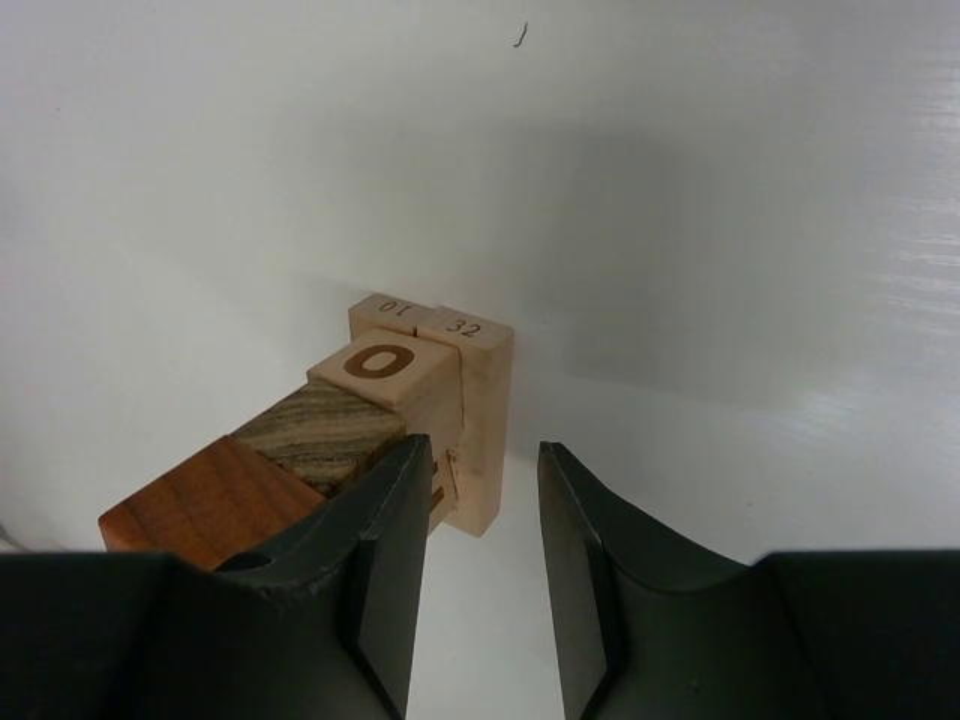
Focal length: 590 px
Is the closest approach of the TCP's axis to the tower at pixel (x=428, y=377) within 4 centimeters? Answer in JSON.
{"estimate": true}
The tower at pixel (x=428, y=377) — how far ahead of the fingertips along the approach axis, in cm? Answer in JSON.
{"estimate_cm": 1.7}
